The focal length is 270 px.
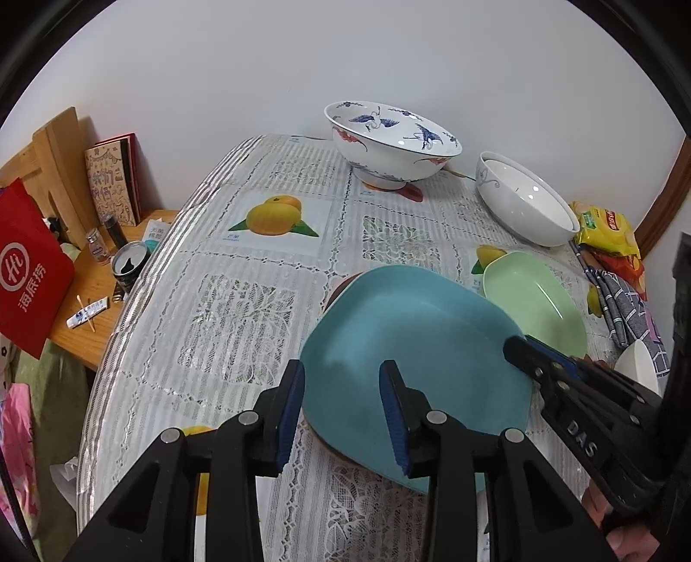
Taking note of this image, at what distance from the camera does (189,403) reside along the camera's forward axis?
0.150 metres

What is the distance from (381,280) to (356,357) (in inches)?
2.26

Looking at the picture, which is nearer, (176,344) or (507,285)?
(176,344)

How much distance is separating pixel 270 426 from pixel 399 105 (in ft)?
1.470

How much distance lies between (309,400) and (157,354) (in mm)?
123

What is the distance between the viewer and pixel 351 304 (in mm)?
175

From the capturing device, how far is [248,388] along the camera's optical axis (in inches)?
6.49

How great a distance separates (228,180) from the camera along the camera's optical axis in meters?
0.288

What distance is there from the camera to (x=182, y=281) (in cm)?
19.9

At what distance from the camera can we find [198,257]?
0.706ft

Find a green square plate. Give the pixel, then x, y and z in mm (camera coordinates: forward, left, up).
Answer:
[536, 303], at (254, -230, -3)

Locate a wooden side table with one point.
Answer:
[87,281]

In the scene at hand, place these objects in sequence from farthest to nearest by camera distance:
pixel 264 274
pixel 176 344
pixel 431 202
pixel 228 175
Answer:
1. pixel 431 202
2. pixel 228 175
3. pixel 264 274
4. pixel 176 344

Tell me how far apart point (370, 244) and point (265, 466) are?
223 mm

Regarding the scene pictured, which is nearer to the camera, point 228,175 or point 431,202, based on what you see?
point 228,175

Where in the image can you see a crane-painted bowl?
[391,141]

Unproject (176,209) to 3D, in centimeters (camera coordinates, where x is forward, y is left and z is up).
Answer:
(50.7, 38.3, 21.2)

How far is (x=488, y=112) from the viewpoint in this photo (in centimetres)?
30.9

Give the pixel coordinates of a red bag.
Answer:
(30, 268)

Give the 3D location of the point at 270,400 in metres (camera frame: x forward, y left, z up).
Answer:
(0.089, 0.026, -0.036)

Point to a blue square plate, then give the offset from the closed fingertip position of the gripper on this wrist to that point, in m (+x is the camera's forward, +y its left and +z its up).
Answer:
(415,342), offset (0.047, -0.051, 0.007)

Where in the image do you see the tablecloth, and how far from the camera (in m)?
[216, 281], 0.205 m

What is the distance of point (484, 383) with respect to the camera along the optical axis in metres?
0.160
